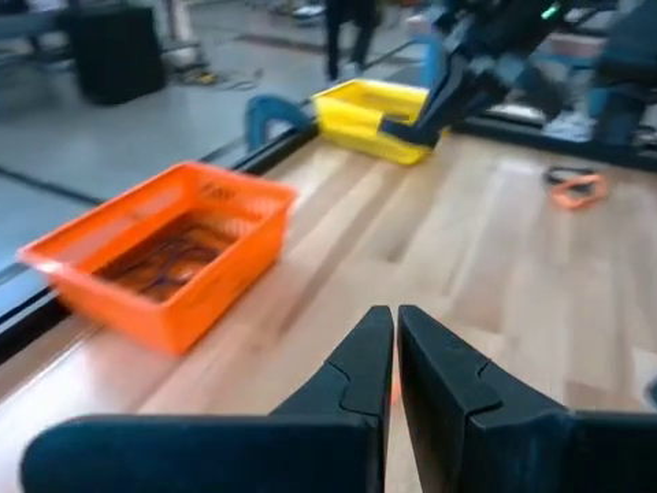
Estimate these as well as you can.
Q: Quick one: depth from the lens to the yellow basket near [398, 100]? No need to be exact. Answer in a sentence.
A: The distance between the camera and the yellow basket near [398, 100] comes out to 60 centimeters.
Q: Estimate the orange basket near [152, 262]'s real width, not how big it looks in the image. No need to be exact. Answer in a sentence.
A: The width of the orange basket near [152, 262] is 15 centimeters.
